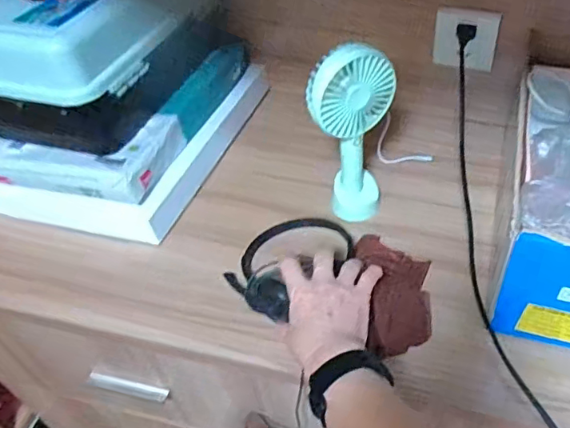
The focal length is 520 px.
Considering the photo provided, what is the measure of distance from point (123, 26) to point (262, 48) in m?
0.246

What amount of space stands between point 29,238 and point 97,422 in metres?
0.414

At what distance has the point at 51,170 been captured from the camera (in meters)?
0.661

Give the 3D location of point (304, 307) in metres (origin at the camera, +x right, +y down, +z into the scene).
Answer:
(0.022, 0.085, 0.473)

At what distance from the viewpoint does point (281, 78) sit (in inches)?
33.76

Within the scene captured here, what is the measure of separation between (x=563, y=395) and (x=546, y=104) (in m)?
0.366

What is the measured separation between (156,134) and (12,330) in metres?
0.396

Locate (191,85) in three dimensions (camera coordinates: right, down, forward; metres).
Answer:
(-0.116, -0.173, 0.738)

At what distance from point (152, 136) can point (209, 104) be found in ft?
0.454

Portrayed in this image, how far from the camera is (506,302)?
474 mm

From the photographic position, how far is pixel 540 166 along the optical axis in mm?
495

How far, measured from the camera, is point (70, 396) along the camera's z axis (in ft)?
3.184

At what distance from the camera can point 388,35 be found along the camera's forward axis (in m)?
0.822

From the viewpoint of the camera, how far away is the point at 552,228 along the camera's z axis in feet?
1.327

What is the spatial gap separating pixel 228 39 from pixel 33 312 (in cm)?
48.6

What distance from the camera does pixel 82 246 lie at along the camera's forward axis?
810 mm

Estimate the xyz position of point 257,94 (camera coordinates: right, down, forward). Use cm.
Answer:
(-3.3, -18.6, 83.4)

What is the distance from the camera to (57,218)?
771 mm
